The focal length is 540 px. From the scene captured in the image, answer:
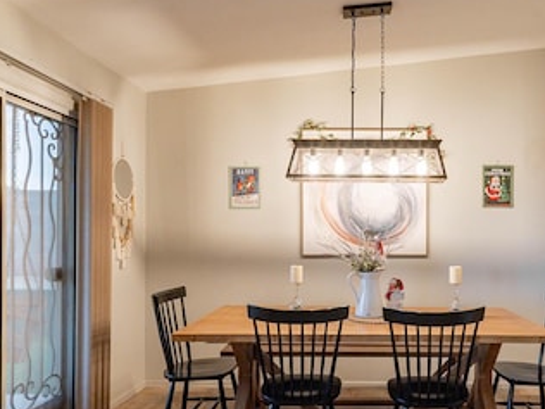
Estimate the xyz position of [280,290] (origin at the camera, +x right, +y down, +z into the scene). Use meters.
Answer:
(0.09, 0.73, 4.57)

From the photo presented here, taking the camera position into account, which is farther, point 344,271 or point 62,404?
point 344,271

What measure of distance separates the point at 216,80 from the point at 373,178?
6.13 feet

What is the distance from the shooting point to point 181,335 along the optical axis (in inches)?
117

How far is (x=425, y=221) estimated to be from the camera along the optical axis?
4.35 m

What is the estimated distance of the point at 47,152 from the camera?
3624 millimetres

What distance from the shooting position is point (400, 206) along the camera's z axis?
4.40 meters

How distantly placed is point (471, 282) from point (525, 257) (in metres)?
0.49

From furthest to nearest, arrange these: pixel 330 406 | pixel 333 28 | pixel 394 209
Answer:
pixel 394 209
pixel 333 28
pixel 330 406

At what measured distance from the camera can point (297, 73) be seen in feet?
15.0

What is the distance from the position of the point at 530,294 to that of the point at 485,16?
2.23m

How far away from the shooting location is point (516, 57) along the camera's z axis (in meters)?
4.28

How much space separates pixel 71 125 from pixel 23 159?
1.79 feet

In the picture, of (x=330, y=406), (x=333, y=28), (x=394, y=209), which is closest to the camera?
(x=330, y=406)

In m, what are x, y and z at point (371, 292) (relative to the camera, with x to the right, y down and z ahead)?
(0.64, 0.56, 3.35)

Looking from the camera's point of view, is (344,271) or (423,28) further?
(344,271)

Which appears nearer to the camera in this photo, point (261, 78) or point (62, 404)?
point (62, 404)

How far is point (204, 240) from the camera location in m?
4.72

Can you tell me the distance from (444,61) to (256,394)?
3.01 meters

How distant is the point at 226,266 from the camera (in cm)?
467

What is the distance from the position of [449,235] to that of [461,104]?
3.63 feet

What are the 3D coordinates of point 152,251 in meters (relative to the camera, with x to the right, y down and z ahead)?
(-0.96, 0.40, 4.80)

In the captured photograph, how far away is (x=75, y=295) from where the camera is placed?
3791mm
